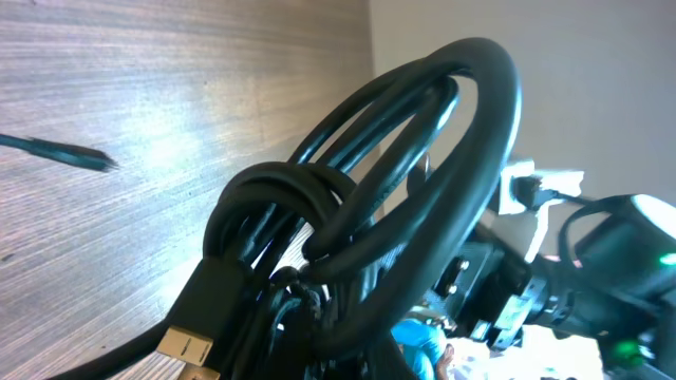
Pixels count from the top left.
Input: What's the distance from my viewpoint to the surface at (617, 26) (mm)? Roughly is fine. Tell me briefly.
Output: 646 mm from the camera.
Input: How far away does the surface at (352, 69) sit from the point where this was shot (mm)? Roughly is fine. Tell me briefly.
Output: 745 mm from the camera.
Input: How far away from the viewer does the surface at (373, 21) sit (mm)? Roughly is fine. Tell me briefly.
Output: About 816 mm from the camera.
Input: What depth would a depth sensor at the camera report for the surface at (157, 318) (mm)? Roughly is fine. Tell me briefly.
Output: About 349 mm.
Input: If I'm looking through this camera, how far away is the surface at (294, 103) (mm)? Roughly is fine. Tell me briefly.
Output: Roughly 550 mm from the viewpoint.
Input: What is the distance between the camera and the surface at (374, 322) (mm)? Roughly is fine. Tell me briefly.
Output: Maybe 70 mm.
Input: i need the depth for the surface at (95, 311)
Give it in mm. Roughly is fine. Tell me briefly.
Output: 293 mm or so.
